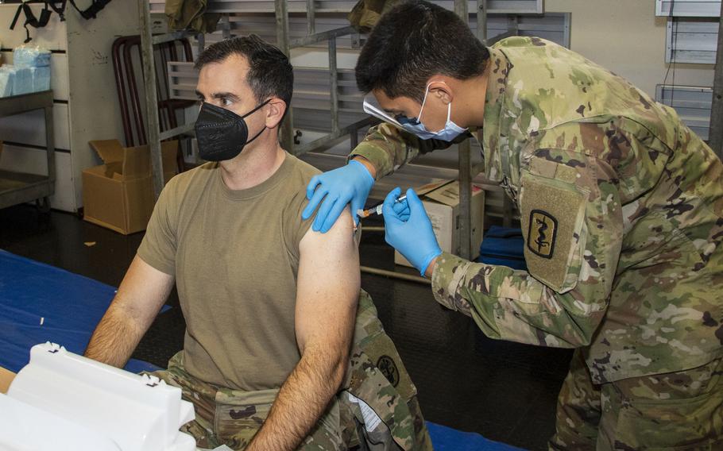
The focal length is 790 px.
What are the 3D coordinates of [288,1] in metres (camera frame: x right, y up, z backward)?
(-0.44, 1.37, -4.80)

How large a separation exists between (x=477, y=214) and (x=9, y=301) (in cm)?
248

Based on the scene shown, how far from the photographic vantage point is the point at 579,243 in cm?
151

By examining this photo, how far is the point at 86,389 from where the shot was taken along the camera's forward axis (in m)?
1.20

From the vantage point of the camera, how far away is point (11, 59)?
536 centimetres

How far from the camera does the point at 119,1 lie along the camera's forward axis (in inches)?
209

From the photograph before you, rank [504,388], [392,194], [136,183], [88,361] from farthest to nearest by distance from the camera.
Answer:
[136,183] > [504,388] > [392,194] > [88,361]

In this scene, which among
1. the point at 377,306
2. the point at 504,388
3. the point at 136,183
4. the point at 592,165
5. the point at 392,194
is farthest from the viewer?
the point at 136,183

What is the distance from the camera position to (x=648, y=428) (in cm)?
179

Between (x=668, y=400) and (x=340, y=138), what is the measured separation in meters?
3.79

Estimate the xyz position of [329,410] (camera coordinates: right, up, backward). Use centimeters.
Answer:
(-8, -44, -189)

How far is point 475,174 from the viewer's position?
162 inches

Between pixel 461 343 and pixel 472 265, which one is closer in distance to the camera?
pixel 472 265

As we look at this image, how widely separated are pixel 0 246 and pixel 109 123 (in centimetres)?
114

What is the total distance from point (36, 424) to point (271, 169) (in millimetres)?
1029

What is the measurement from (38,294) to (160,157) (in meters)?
1.06

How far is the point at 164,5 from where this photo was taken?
5371 millimetres

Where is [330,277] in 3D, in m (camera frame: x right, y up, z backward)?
(-0.07, -0.12, -1.84)

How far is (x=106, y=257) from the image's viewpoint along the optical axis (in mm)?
4547

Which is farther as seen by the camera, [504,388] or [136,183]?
[136,183]

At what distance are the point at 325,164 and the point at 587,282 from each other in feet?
13.3

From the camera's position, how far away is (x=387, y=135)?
2.14m

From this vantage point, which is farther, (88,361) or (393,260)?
(393,260)
